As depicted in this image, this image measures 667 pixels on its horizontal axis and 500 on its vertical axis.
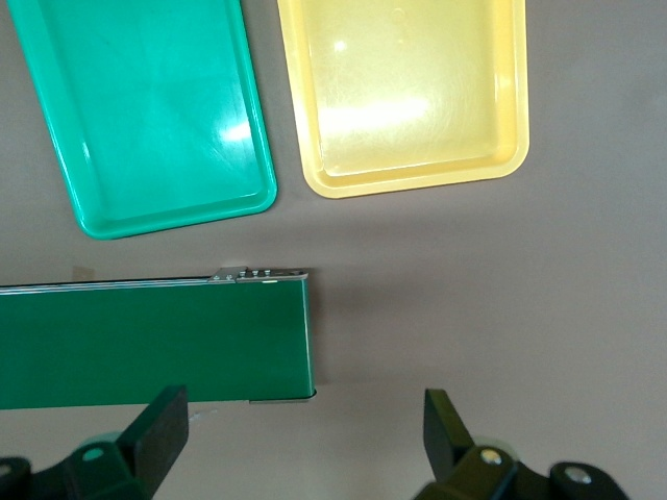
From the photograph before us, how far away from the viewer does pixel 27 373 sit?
1.602 feet

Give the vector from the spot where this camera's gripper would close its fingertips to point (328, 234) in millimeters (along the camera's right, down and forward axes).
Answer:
(1, -81, 356)

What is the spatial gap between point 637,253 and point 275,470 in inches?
23.05

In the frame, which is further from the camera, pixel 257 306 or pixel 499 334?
pixel 499 334

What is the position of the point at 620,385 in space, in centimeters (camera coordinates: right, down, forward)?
(39.9, 18.8, 56.0)

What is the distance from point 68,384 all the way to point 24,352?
2.52 inches

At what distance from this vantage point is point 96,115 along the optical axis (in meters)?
0.49

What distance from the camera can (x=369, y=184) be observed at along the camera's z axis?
0.48 m

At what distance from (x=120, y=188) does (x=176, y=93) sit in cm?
14.0

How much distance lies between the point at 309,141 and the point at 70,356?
1.273 ft

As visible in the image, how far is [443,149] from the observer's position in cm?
49.4

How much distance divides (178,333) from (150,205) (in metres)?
0.17

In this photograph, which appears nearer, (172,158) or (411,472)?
(172,158)

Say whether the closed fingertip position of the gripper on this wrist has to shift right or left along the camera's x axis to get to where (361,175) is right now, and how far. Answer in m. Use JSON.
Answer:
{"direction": "right", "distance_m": 0.041}

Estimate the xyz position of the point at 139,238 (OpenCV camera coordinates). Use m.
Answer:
(-0.257, -0.018, 0.524)

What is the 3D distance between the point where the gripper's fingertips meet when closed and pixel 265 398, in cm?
35.9

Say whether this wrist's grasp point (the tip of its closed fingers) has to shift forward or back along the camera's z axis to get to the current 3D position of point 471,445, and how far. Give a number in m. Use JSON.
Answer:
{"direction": "back", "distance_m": 0.049}

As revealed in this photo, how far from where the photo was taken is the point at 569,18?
0.46 meters

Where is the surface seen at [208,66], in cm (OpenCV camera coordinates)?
(-15.2, -22.1, 47.7)

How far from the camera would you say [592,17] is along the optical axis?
18.18 inches

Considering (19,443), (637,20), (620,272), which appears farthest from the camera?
(19,443)

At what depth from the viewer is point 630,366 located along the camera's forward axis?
0.55 m

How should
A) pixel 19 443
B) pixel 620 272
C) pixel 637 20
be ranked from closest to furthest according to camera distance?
pixel 637 20 → pixel 620 272 → pixel 19 443

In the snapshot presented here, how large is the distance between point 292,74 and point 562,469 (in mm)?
453

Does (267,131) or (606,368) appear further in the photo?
(606,368)

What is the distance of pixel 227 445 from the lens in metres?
0.59

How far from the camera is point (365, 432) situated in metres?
0.58
